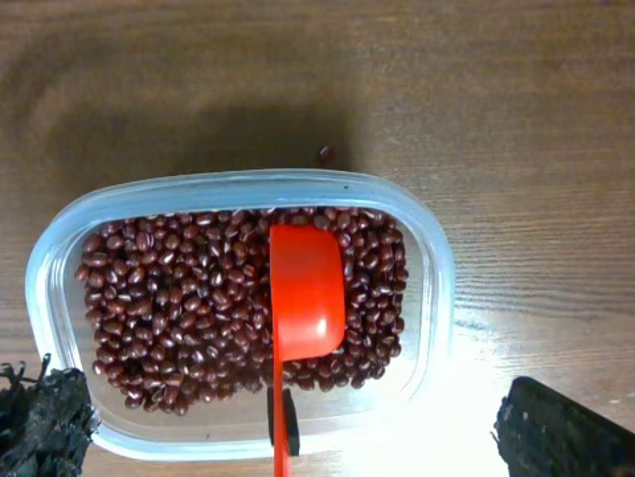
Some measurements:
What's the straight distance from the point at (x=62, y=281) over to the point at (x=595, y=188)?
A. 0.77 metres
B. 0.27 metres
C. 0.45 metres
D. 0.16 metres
B.
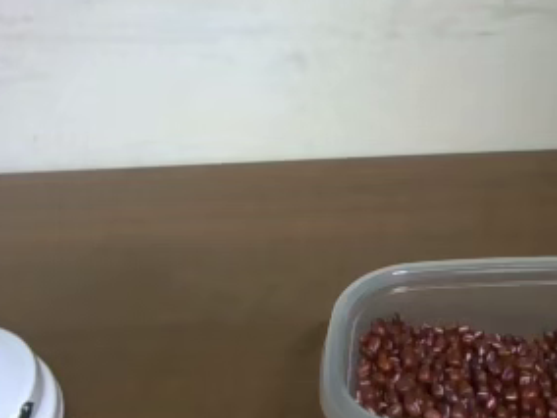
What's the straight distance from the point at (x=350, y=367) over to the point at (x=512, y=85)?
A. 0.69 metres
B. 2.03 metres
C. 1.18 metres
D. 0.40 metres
D.
